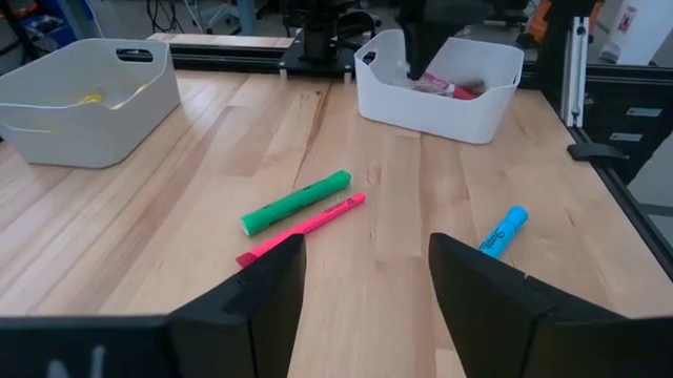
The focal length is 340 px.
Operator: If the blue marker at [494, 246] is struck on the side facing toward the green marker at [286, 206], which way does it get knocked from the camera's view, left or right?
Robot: Right.
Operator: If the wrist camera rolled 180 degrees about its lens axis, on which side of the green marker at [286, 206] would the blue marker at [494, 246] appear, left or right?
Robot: Left.
